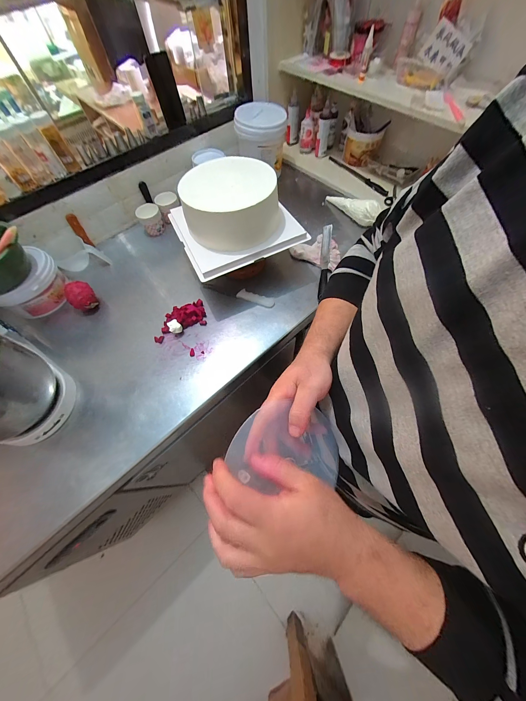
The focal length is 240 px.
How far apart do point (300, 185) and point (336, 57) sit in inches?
17.48

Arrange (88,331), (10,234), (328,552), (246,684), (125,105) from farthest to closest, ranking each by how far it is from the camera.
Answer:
1. (125,105)
2. (246,684)
3. (88,331)
4. (10,234)
5. (328,552)

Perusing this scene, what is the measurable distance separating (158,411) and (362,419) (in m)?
0.515

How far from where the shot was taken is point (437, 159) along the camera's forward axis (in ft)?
2.945

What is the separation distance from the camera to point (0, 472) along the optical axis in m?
0.559

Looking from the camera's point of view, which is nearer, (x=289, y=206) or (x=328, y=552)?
(x=328, y=552)

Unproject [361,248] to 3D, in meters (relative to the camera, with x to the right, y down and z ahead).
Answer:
(0.149, -0.154, 0.359)

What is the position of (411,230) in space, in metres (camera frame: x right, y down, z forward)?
(0.155, -0.125, 0.249)

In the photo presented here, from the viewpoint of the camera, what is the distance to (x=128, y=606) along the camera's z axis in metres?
1.053

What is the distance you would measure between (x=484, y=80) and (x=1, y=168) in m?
1.381

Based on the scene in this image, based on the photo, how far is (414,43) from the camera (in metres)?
0.788

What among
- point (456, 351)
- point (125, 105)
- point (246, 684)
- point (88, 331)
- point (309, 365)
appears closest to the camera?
point (456, 351)

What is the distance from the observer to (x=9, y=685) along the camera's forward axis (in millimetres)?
929

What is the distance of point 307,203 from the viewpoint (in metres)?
1.015

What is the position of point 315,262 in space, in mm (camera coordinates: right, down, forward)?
(178, -301, 812)

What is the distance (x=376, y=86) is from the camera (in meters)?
0.837

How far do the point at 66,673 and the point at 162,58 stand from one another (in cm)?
215.1

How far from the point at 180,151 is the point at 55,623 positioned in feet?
6.553

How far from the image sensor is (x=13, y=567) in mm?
474

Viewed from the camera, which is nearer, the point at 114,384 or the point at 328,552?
the point at 328,552

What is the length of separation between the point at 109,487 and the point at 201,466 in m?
0.547

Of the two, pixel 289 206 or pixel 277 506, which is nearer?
pixel 277 506

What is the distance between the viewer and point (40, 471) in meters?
0.562
